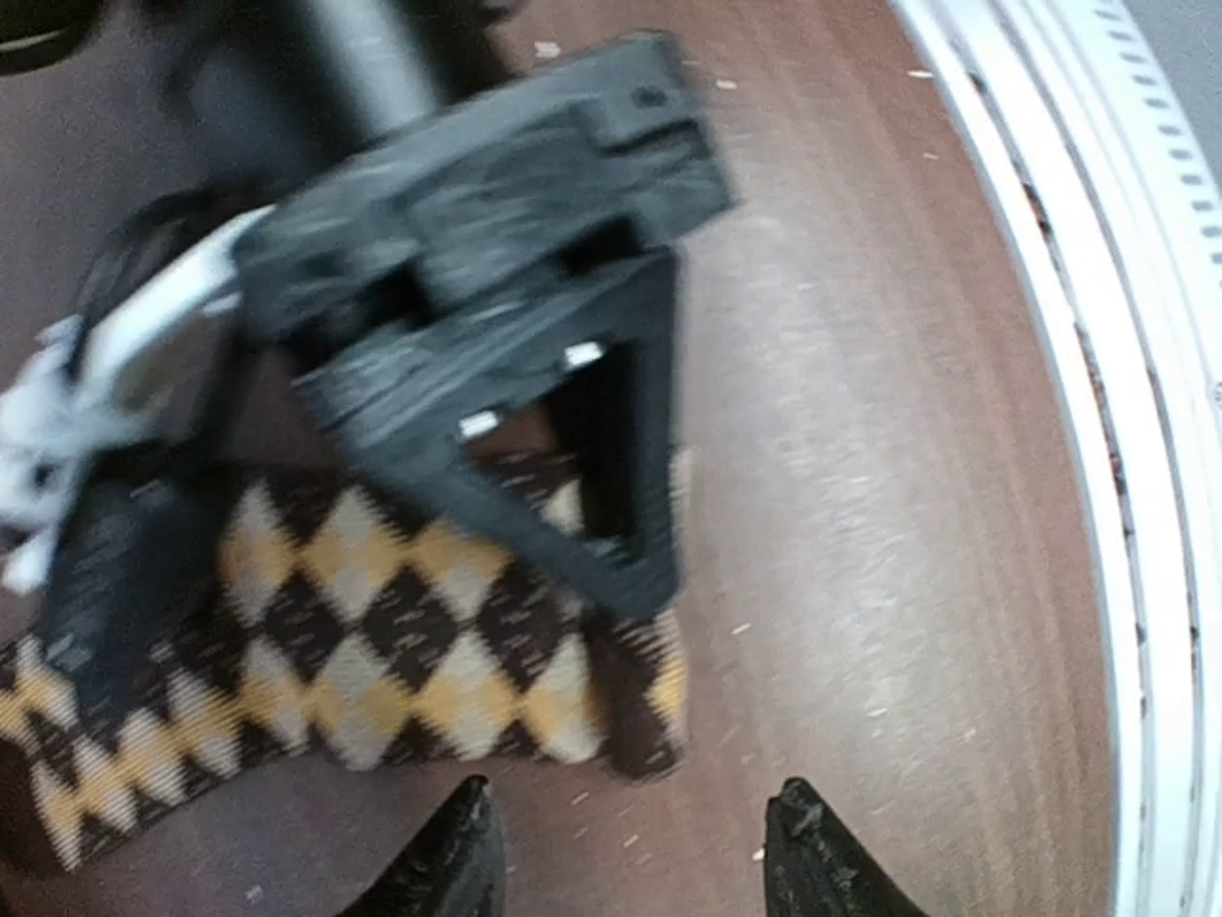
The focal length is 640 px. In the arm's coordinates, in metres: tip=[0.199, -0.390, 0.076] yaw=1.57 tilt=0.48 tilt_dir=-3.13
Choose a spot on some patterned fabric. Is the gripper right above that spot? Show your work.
Patterned fabric: pixel (371, 635)
Going straight down, the gripper lands at: (634, 714)
Offset right in the picture ≈ -0.065 m
Offset up in the picture ≈ 0.017 m
Picture right, in the arm's axes = (cos(yaw), sin(yaw)) = (cos(1.57), sin(1.57)) = (0.001, 1.000)
Picture up, in the arm's axes = (-sin(yaw), cos(yaw)) = (-1.000, 0.001)
Move = offset right · picture right + offset up · picture up = -0.065 · (0.001, 1.000) + 0.017 · (-1.000, 0.001) = (-0.017, -0.065) m
Target = tip + move = (0.199, -0.390) + (-0.017, -0.065) = (0.182, -0.455) m
Distance to move = √((-0.017)² + (-0.065)²) = 0.067 m
Lined up (within 0.02 m)? 0.067 ≥ 0.02, so no
